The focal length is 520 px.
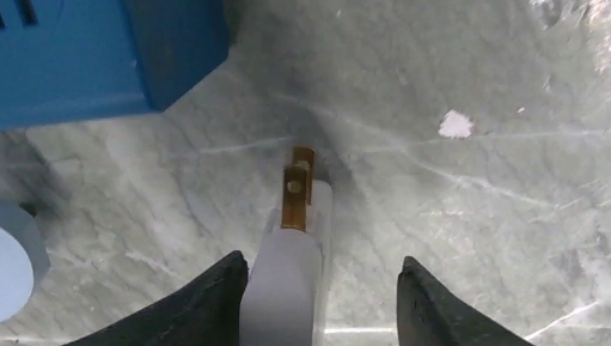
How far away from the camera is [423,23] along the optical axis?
14.4 centimetres

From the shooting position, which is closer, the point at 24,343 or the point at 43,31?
the point at 43,31

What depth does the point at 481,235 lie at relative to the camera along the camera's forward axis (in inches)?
6.63

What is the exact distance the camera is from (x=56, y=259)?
0.629 feet

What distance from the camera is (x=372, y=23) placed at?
0.479ft

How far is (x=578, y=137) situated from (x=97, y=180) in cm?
15.4

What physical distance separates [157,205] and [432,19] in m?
0.106

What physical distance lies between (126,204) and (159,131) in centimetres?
3.1

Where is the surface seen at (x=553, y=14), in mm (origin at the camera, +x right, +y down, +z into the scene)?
(68, -43, 139)

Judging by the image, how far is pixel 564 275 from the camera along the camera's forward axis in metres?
0.171

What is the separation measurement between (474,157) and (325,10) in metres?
0.063

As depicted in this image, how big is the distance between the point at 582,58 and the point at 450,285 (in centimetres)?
8.5

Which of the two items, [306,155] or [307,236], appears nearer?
[307,236]

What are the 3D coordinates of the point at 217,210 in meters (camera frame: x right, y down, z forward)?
(-0.029, 0.013, 0.176)

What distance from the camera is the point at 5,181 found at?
0.593 ft

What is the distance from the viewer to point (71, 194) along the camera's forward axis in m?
0.180

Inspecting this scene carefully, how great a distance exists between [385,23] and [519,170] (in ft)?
0.203

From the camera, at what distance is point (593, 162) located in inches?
6.06

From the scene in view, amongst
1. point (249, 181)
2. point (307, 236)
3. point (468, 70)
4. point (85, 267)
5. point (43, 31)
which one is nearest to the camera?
point (43, 31)

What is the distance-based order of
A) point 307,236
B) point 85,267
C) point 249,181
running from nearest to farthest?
1. point 307,236
2. point 249,181
3. point 85,267

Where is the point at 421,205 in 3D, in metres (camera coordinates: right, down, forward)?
(0.038, 0.011, 0.167)

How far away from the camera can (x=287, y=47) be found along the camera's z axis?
151 millimetres

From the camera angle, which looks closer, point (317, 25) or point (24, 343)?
point (317, 25)
